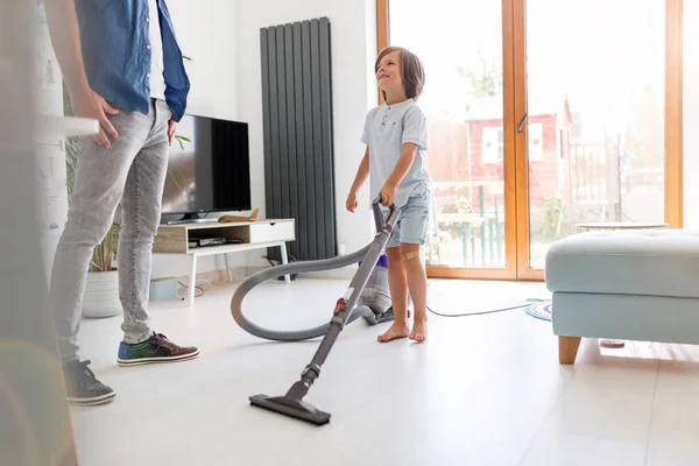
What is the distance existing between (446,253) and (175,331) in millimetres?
2120

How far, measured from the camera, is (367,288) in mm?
2594

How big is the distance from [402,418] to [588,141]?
2839mm

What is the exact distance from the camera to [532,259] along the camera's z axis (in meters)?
3.78

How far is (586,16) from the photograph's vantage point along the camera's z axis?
3.63 metres

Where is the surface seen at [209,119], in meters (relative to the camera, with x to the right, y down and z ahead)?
(-0.87, -0.70, 3.72)

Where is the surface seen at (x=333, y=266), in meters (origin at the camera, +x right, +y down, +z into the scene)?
(-0.05, 0.10, 1.90)

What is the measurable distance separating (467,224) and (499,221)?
205 mm

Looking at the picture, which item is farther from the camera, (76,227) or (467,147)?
(467,147)

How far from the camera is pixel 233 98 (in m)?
4.34

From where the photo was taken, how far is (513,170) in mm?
3791

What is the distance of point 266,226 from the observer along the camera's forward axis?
3756mm

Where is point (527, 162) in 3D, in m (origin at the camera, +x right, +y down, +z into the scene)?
(1.11, -0.44, 3.76)

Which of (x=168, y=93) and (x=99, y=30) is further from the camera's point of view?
(x=168, y=93)

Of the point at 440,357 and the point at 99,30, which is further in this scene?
the point at 440,357

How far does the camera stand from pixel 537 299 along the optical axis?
2908 millimetres

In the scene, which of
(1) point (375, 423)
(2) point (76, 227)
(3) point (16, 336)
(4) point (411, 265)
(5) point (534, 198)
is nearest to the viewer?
(3) point (16, 336)

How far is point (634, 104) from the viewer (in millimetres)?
3545

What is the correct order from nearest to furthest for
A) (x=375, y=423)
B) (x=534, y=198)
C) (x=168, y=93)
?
(x=375, y=423) → (x=168, y=93) → (x=534, y=198)

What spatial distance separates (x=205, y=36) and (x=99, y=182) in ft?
12.8

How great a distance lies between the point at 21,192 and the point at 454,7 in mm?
4107

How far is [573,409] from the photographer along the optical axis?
1352 millimetres

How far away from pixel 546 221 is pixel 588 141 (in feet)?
1.78
